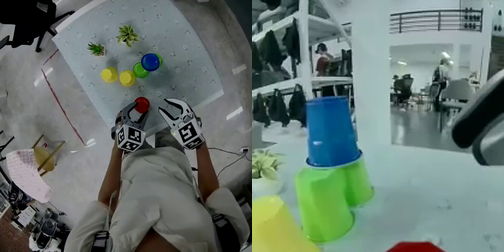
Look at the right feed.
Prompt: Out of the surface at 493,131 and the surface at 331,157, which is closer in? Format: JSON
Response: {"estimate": "surface at 493,131"}

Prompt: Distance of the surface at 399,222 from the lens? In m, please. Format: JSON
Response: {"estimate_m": 0.210}

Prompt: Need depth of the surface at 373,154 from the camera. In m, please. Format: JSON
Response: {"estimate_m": 0.481}

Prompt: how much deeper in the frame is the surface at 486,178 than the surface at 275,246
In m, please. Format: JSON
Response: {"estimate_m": 0.187}

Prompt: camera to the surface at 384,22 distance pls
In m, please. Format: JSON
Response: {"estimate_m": 1.489}

